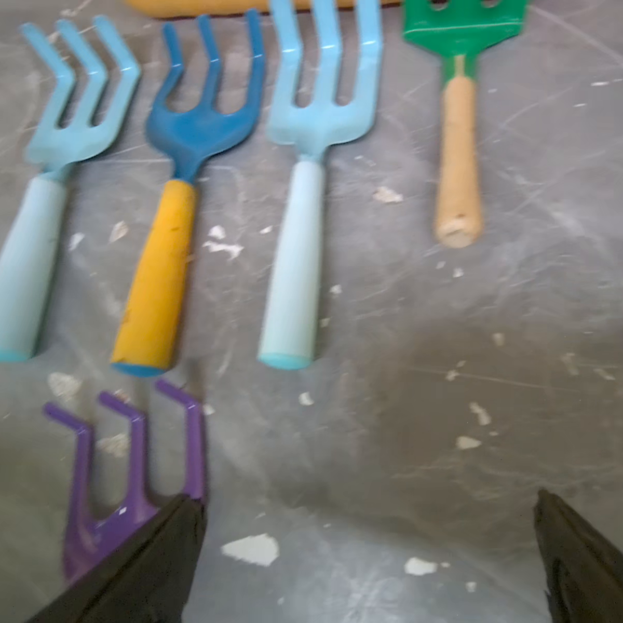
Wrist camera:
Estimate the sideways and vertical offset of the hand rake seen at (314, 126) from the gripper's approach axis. Move 2.6 cm to the left and 8.8 cm up.
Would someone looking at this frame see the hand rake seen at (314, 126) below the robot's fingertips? No.
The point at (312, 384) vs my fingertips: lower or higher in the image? The point at (312, 384) is higher in the image.
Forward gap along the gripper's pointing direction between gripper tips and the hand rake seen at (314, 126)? 17.5 cm along the approach axis.
